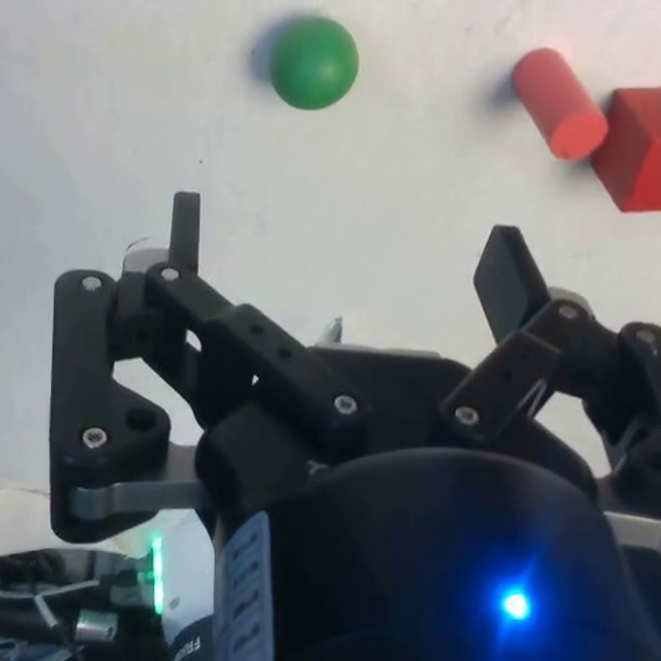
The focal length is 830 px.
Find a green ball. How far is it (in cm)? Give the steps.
Position in the image: (314, 61)
Opposite edges: (270, 63), (357, 63)
Apparent size = 357 − 270 = 87 px
Real size ≈ 4.2 cm
Depth = focal length × real size / apparent size = 830 × 4.2 / 87 = 40.1 cm
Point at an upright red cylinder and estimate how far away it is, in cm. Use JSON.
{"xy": [557, 101], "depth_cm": 42.1}
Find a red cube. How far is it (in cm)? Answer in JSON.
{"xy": [643, 146], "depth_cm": 44.9}
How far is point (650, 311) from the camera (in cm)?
61.2
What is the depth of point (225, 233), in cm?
52.2
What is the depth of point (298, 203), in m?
0.508
